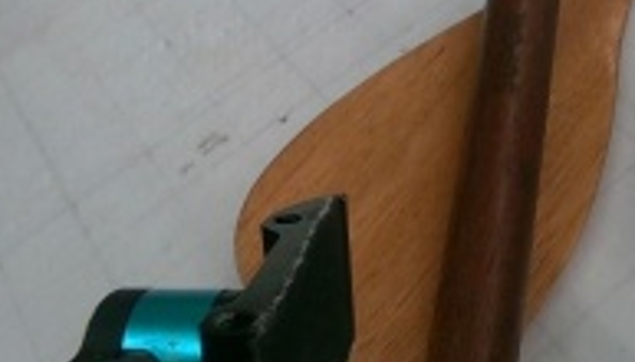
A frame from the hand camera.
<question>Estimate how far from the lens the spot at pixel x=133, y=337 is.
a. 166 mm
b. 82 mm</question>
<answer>b</answer>
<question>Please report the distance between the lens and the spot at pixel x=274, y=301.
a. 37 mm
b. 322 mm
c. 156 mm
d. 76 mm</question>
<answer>d</answer>
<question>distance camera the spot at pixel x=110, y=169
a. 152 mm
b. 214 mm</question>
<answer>b</answer>
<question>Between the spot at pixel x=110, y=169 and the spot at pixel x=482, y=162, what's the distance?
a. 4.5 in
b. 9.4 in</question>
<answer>a</answer>
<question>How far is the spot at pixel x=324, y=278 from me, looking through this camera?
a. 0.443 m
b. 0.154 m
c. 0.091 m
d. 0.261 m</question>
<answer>c</answer>
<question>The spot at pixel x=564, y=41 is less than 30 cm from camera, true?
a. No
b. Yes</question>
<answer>b</answer>
